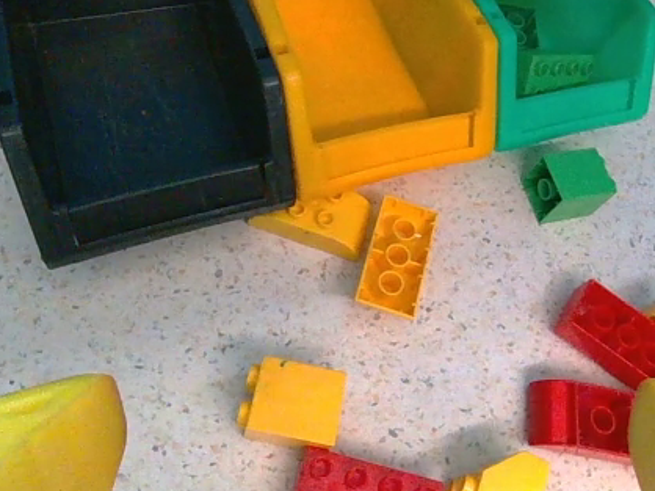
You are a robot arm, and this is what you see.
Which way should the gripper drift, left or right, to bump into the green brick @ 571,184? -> right
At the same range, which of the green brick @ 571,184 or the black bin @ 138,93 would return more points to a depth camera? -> the black bin
